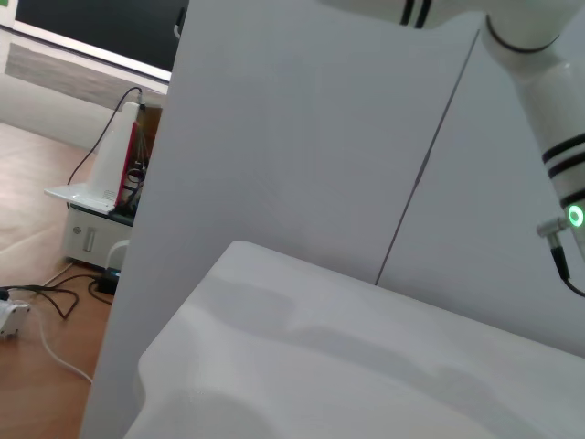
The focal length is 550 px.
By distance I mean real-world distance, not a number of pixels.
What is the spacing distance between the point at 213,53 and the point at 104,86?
15.761ft

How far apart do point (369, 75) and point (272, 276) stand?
298mm

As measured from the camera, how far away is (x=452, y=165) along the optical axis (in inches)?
30.18

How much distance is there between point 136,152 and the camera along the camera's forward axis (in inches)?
84.85

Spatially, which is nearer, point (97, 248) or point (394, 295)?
point (394, 295)

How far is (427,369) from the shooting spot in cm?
59.8

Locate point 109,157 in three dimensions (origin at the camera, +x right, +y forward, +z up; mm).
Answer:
(-737, 2168, 246)

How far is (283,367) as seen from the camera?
1.645 ft

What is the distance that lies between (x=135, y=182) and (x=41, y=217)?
610 mm

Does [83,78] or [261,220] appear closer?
[261,220]

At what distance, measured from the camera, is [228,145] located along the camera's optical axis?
79.4 centimetres

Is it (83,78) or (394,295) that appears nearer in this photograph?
(394,295)

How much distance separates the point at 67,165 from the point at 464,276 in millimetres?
2980

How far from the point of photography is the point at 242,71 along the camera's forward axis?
76.2 cm

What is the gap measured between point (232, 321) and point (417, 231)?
0.353 metres

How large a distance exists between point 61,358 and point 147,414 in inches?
56.19

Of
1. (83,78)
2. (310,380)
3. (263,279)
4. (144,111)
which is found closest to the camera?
(310,380)

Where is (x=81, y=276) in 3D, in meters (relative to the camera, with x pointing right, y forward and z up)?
(-0.832, 2.142, -0.214)

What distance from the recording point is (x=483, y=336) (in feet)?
2.466

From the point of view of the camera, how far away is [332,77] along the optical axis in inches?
29.52

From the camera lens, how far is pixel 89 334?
1813 millimetres

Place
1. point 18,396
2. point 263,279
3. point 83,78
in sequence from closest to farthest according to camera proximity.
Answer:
1. point 263,279
2. point 18,396
3. point 83,78

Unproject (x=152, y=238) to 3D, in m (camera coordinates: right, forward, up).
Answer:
(-0.225, 0.855, -0.027)
